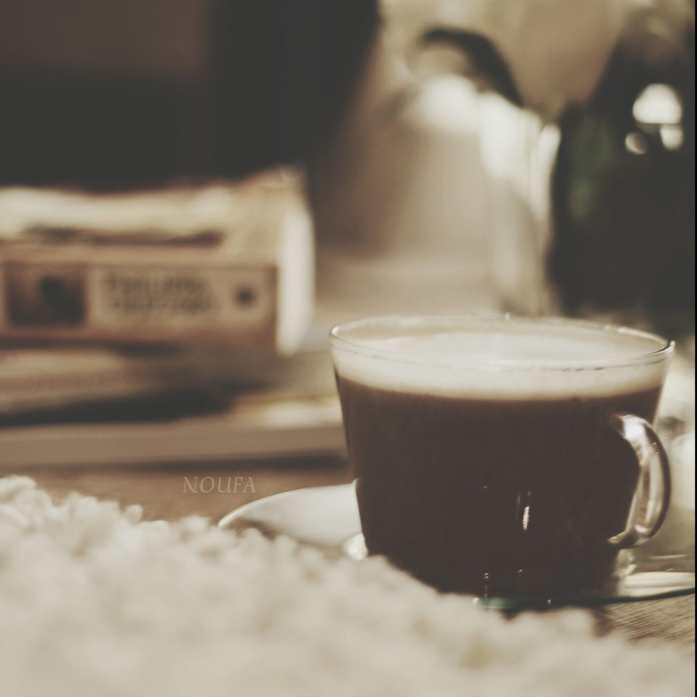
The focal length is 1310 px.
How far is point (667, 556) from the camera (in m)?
0.395
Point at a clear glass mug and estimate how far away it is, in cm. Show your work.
Pixel: (504, 448)
Endpoints: (342, 407), (668, 488)
Size in the image = √((668 - 342)² + (488 - 407)²) = 336 px
True size ≈ 9.5 cm
Depth = focal length × true size / size in the image = 1310 × 9.5 / 336 = 37.0 cm
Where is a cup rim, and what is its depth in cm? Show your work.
Pixel: (510, 362)
Endpoints: (329, 335), (672, 348)
Size in the image = √((672 - 329)² + (348 - 335)²) = 343 px
True size ≈ 10.2 cm
Depth = focal length × true size / size in the image = 1310 × 10.2 / 343 = 39.0 cm
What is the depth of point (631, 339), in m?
0.405
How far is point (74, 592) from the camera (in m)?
0.291
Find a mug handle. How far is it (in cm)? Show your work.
Pixel: (647, 483)
Endpoints: (639, 416), (645, 542)
Size in the image = √((645 - 639)² + (542 - 416)²) = 126 px
True size ≈ 3.5 cm
Depth = focal length × true size / size in the image = 1310 × 3.5 / 126 = 36.4 cm
